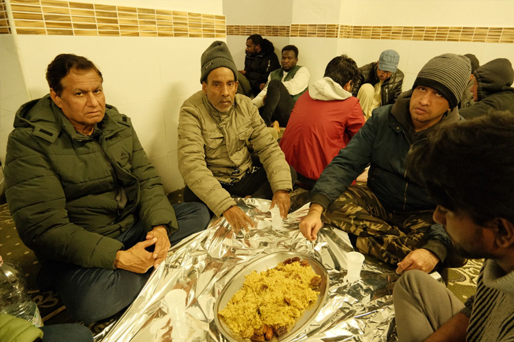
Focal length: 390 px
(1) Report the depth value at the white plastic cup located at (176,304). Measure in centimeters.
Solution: 113.4 centimeters
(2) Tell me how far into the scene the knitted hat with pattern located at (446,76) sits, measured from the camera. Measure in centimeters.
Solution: 144.8 centimeters
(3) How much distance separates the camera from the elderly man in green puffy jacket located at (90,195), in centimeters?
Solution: 143.9 centimeters
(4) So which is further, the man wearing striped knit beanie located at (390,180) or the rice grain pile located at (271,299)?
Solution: The man wearing striped knit beanie
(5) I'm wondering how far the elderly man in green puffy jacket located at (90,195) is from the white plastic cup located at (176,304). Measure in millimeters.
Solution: 568 millimeters
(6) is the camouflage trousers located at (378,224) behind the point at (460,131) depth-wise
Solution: Yep
